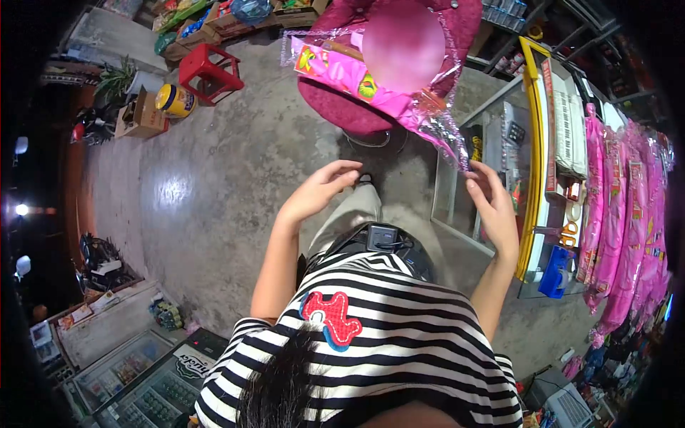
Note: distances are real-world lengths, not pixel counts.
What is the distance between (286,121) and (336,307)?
1451 mm

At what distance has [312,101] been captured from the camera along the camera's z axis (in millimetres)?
536

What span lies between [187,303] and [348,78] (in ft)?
8.416

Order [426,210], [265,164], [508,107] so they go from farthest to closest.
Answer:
1. [265,164]
2. [426,210]
3. [508,107]

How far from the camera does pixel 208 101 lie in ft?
4.582

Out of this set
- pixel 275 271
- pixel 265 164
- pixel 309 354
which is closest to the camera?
pixel 309 354

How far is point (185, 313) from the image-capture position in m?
1.931

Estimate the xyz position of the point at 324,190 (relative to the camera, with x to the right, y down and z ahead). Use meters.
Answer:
(-0.031, -0.045, 0.330)

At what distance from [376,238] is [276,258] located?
0.565 feet

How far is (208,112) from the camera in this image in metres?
1.443

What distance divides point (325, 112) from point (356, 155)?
2.636ft

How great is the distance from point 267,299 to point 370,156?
3.692 ft

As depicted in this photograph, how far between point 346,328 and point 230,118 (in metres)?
1.772

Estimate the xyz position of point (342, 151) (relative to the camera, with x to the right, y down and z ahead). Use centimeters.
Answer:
(-1.4, -43.4, 133.9)

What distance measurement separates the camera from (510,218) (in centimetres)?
26.3

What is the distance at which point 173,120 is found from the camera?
152.4cm

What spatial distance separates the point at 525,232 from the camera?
0.344 meters

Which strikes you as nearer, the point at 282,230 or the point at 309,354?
the point at 309,354

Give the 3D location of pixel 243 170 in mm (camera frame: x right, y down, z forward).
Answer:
(-759, -375, 1484)

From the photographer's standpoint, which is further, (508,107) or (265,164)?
(265,164)

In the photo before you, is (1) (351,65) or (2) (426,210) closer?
(1) (351,65)

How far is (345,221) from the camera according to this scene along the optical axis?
1.910 feet

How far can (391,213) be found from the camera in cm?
132.0
